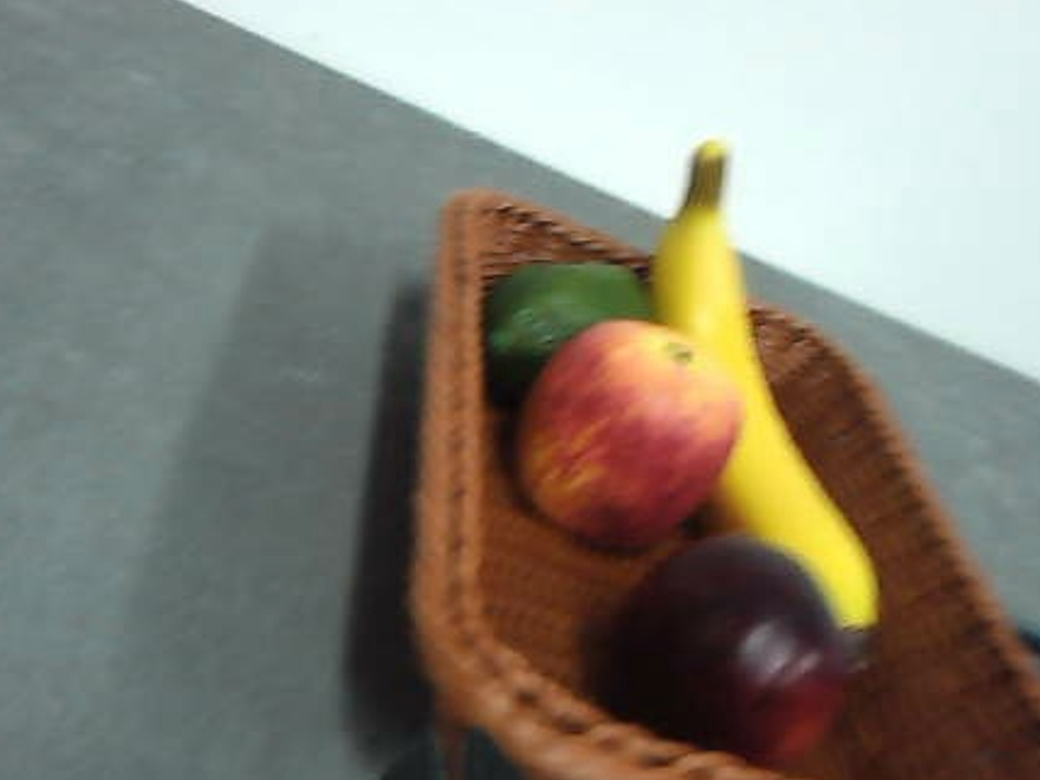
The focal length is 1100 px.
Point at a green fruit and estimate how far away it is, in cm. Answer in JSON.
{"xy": [540, 304], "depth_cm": 39.8}
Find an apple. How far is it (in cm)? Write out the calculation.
Location: (632, 414)
Opposite edges: (572, 531), (678, 334)
Size in pixels = √((678 - 572)² + (531 - 334)²) = 224 px
Real size ≈ 7.2 cm
Depth = focal length × real size / size in pixels = 1100 × 7.2 / 224 = 35.4 cm
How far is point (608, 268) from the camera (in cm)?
42.5
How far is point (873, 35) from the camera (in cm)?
66.9
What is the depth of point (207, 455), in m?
0.340
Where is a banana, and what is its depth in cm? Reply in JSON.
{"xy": [766, 496], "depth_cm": 37.8}
